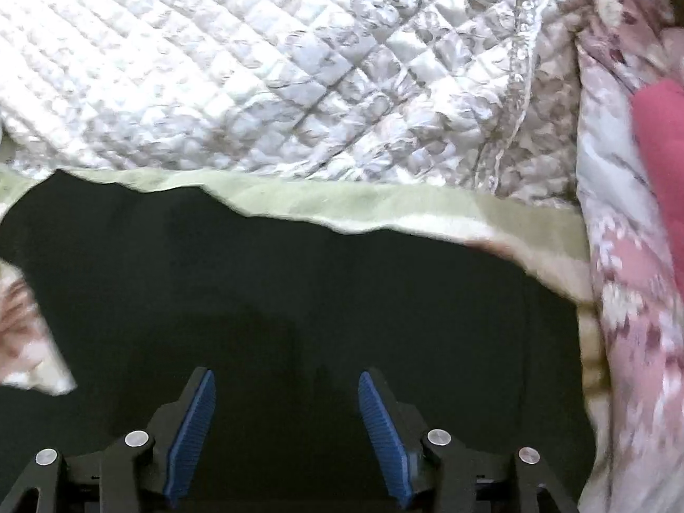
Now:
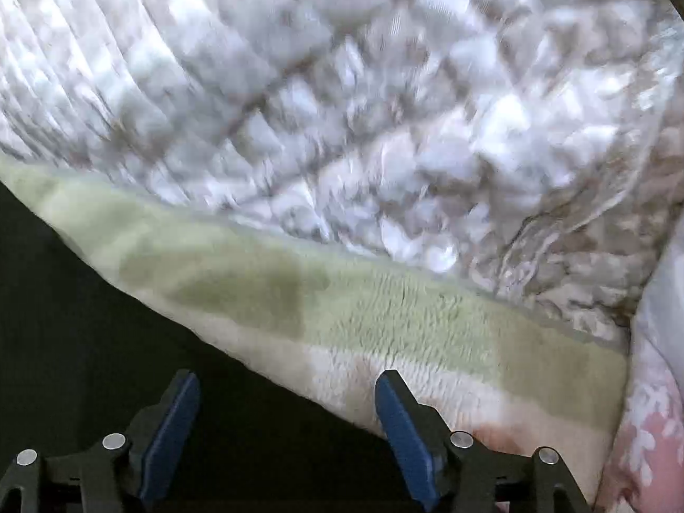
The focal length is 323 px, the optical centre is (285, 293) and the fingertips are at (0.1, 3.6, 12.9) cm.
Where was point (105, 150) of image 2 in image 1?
[197, 154]
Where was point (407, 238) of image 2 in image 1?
[412, 175]
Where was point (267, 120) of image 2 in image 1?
[318, 118]
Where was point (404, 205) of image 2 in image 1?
[406, 152]
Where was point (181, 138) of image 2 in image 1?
[266, 135]
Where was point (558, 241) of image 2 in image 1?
[506, 156]
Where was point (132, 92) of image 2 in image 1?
[232, 108]
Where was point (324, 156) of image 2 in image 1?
[355, 133]
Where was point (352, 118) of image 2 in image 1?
[367, 110]
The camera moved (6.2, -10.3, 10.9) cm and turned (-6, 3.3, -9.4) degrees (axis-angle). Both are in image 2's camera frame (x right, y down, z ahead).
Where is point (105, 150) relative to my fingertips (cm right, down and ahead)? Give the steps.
Same point in image 1: (197, 154)
Lens distortion: too large to triangulate
Depth ~ 22.0 cm
Right of the camera ~ -15.0 cm
Down from the camera ~ -11.9 cm
From the fingertips = (right, down, depth) - fingertips = (-15.0, -11.9, 22.0) - (0.1, 3.6, 12.9) = (-15.1, -15.5, 9.1) cm
Between the fingers? no
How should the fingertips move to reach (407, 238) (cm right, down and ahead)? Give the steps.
Same point in image 1: (412, 175)
Lens distortion: too large to triangulate
Depth ~ 18.9 cm
Right of the camera ~ 7.6 cm
Down from the camera ~ -3.4 cm
From the fingertips = (right, down, depth) - fingertips = (7.6, -3.4, 18.9) - (0.1, 3.6, 12.9) = (7.5, -7.0, 6.0) cm
Between the fingers? no
